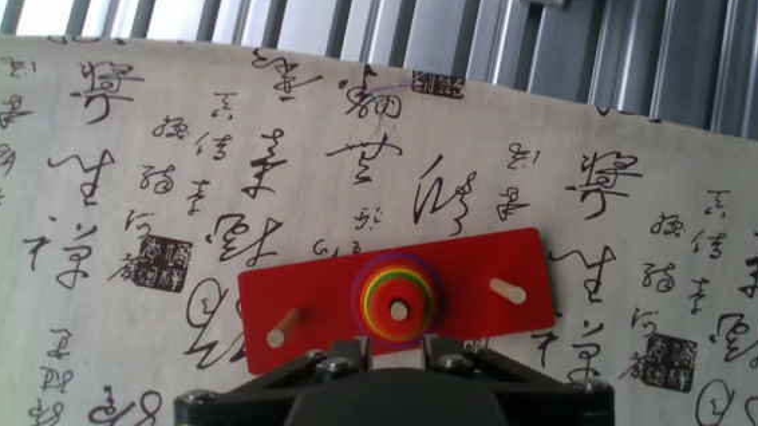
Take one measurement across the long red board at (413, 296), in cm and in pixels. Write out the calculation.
True span ≈ 17.6 cm
Edges: (243, 323), (547, 275)
Span in pixels = √((547 − 243)² + (323 − 275)²) = 308 px
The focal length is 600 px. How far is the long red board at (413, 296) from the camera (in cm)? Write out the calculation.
Depth = focal length × true span ÷ span in pixels = 600 × 17.6 ÷ 308 = 34.3 cm
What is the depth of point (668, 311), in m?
0.36
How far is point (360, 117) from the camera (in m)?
0.36
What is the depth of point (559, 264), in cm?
36.1
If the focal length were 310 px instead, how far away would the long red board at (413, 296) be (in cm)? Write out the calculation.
Depth = focal length × true span ÷ span in pixels = 310 × 17.6 ÷ 308 = 17.7 cm
